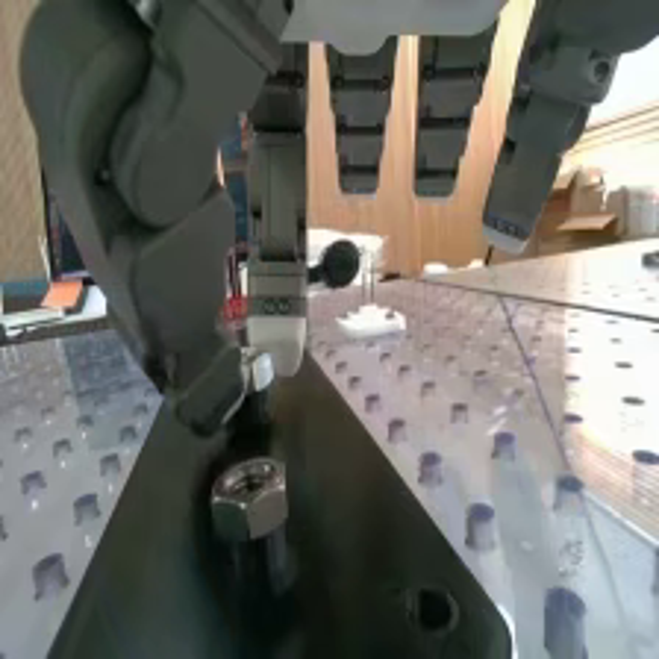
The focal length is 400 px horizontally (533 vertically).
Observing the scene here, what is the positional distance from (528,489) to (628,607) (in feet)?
0.106

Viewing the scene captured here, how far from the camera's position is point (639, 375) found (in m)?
0.153

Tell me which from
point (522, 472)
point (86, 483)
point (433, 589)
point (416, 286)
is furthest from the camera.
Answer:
point (416, 286)

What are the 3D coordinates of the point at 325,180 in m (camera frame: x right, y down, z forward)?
(-0.057, -0.729, 2.650)

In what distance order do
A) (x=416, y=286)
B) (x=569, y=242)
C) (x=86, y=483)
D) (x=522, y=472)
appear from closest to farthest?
(x=522, y=472) < (x=86, y=483) < (x=416, y=286) < (x=569, y=242)

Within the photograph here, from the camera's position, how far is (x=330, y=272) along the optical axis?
3.565 ft

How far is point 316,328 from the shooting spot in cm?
31.1

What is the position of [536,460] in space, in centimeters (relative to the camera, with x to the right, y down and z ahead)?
(5.6, 2.8, 11.1)

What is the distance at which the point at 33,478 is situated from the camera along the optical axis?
0.458ft

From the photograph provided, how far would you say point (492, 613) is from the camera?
0.061 meters

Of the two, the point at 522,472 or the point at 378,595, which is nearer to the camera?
the point at 378,595

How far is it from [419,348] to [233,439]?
12.7 cm

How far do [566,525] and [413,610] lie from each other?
0.146 ft

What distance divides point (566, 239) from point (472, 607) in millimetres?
3207

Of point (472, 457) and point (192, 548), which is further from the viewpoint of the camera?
point (472, 457)

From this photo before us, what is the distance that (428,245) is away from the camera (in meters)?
2.902

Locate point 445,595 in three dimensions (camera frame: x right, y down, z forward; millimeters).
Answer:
(18, 33, 65)

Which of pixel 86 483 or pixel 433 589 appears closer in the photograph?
pixel 433 589

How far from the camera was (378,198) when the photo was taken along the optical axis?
2.765 m

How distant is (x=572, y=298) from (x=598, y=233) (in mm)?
2834

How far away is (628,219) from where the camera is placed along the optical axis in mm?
2437

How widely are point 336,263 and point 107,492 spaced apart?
98.1 centimetres

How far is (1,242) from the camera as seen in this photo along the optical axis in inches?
93.38
